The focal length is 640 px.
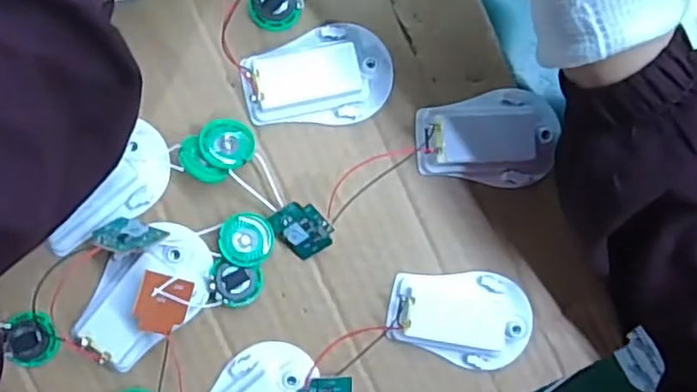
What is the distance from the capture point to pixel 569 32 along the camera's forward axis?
0.793 feet

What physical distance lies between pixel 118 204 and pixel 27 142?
111mm

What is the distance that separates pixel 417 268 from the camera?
35.7 centimetres

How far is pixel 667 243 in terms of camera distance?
28.4 centimetres

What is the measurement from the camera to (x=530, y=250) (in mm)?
361

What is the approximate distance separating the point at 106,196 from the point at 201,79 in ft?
0.26

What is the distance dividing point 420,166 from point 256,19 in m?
0.12

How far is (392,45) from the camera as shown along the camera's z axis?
35.4cm

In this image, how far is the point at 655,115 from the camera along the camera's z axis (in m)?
0.25

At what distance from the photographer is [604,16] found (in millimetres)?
232

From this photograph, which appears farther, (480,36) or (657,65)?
(480,36)

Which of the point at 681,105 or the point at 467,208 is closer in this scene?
the point at 681,105

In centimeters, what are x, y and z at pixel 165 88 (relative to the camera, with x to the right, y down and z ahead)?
(-9.8, -5.8, 34.6)

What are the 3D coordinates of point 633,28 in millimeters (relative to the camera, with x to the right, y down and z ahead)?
(106, -62, 234)

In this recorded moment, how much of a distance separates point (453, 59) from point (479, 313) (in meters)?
0.14

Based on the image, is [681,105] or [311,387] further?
[311,387]

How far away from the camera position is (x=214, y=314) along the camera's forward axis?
0.35 m

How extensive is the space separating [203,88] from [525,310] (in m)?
0.22

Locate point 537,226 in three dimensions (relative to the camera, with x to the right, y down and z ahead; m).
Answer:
(0.108, 0.017, 0.360)

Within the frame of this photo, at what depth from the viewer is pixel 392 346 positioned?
1.166ft

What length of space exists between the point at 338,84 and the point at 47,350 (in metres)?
0.21
